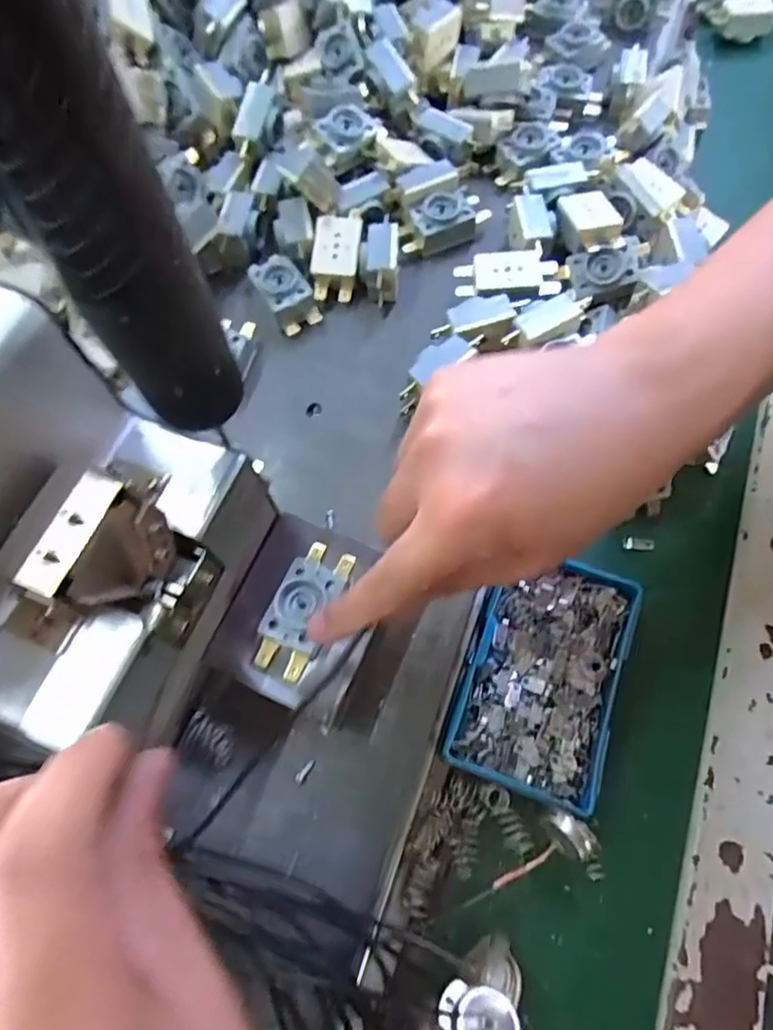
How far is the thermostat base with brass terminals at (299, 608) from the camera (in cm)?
26.8
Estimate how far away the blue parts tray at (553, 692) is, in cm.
29.9
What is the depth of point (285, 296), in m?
0.353
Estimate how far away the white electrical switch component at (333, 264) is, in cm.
36.4
